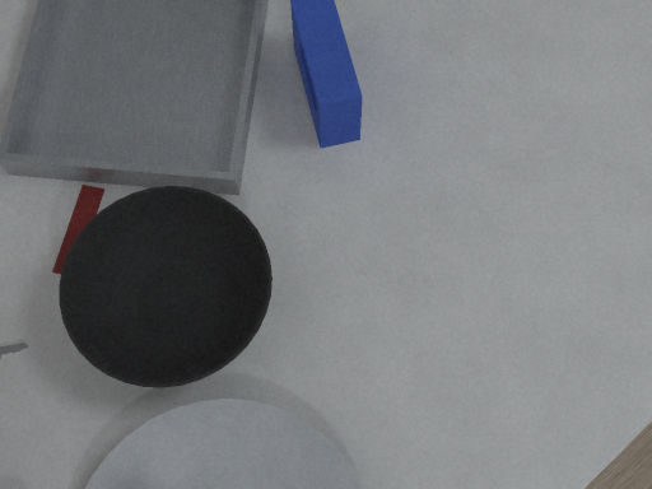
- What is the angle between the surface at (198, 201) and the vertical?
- 21 degrees
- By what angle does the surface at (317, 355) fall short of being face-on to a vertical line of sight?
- 0 degrees
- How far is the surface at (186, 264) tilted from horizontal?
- 7 degrees
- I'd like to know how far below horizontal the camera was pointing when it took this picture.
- 68 degrees
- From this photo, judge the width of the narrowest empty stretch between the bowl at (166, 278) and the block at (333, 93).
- 0.110 m
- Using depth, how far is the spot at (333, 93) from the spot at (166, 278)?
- 0.217 m
